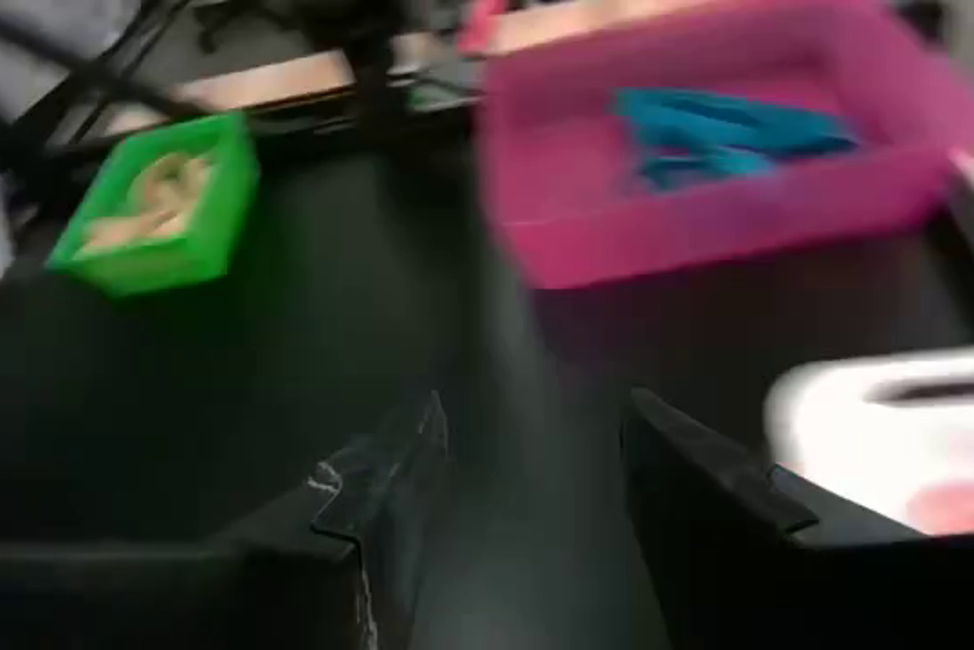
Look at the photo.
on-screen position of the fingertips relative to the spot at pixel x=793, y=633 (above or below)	Above
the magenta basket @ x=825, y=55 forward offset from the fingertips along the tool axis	354 mm
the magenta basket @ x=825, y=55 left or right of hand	Right
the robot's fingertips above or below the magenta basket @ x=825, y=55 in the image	Below
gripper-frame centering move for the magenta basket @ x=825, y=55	229 mm right; 87 mm up
